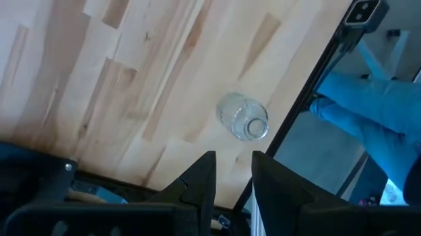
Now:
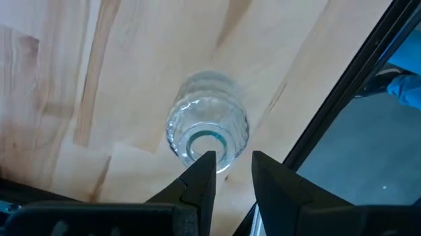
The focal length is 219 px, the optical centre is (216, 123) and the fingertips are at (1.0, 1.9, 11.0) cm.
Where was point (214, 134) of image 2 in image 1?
[260, 121]
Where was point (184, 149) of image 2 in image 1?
[242, 130]
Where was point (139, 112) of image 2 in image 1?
[189, 116]
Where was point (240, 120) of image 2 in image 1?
[265, 113]
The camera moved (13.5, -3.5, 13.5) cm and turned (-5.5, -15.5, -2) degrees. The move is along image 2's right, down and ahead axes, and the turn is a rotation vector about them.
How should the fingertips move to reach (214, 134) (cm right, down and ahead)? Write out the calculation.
Same point in image 1: (260, 121)
Lens distortion: small
Corrected for the turn = (260, 121) rotated by (5.5, 15.5, 2) degrees = (328, 101)
Shift in x = 328 - 214 = 114 px
Pixels from centre = 328 - 216 = 112 px
Depth = (focal length * move right - pixels from centre * move ahead) / shift = (219 * 13.5 - 112 * 13.5) / 114 = (2956.5 - 1512) / 114 = 1444.5 / 114 = 12.7 cm
Right of the camera = (x - centre x) * depth / focal length = (214 - 216) * 12.7 / 219 = -0.1 cm
Down from the camera = (y - centre y) * depth / focal length = (134 - 123) * 12.7 / 219 = 0.6 cm
From the fingertips = (right, down, depth) - fingertips = (-0.1, 0.6, 12.7) - (1.0, 1.9, 11.0) = (-1.1, -1.3, 1.7) cm
Between the fingers? no
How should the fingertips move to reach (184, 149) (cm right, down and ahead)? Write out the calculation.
Same point in image 1: (242, 130)
Lens distortion: small
Corrected for the turn = (242, 130) rotated by (5.5, 15.5, 2) degrees = (306, 111)
Shift in x = 306 - 184 = 122 px
Pixels from centre = 306 - 216 = 90 px
Depth = (focal length * move right - pixels from centre * move ahead) / shift = (219 * 13.5 - 90 * 13.5) / 122 = (2956.5 - 1215) / 122 = 1741.5 / 122 = 14.3 cm
Right of the camera = (x - centre x) * depth / focal length = (184 - 216) * 14.3 / 219 = -2.1 cm
Down from the camera = (y - centre y) * depth / focal length = (149 - 123) * 14.3 / 219 = 1.7 cm
From the fingertips = (right, down, depth) - fingertips = (-2.1, 1.7, 14.3) - (1.0, 1.9, 11.0) = (-3.1, -0.2, 3.3) cm
Between the fingers? no
